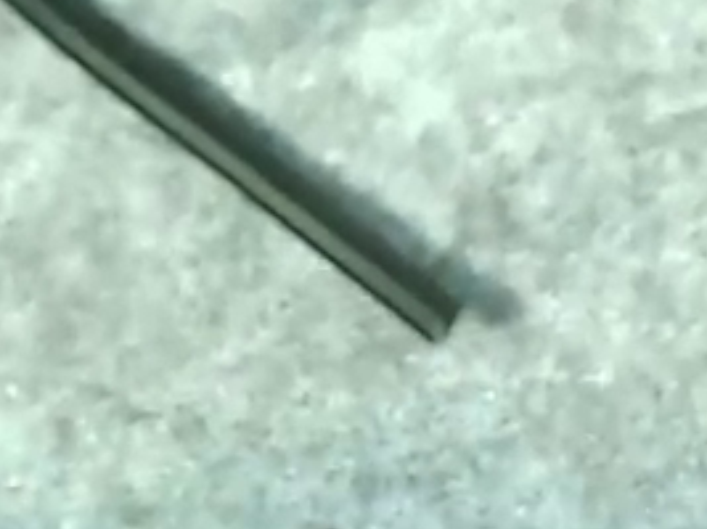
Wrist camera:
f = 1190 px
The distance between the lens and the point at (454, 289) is 10 cm.
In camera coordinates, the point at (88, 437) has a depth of 11 cm.
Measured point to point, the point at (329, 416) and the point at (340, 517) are 1 cm apart.
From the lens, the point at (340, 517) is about 11 cm away.
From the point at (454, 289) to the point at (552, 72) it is 2 cm.
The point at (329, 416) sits 10 cm from the camera.
